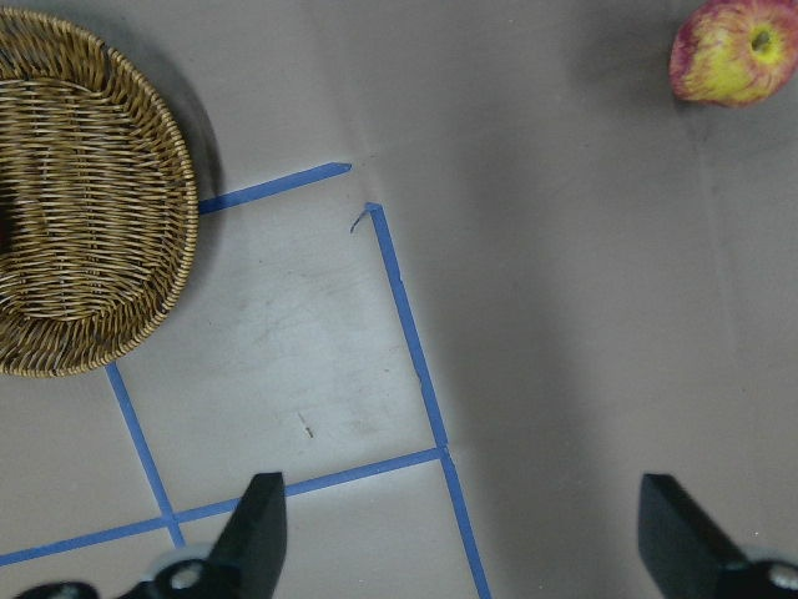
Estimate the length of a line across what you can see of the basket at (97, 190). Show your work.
Physical size ≈ 21.7 cm
Edges: (98, 39), (98, 366)
Size in pixels = 366 − 39 = 327 px
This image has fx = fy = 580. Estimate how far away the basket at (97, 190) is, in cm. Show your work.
Distance = focal length × physical size / size in pixels = 580 × 21.7 / 327 = 38.5 cm
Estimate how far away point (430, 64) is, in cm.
40.5
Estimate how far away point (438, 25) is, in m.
0.40
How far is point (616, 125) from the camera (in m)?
0.41
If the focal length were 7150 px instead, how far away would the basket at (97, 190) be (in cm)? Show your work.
Distance = focal length × physical size / size in pixels = 7150 × 21.7 / 327 = 474.5 cm
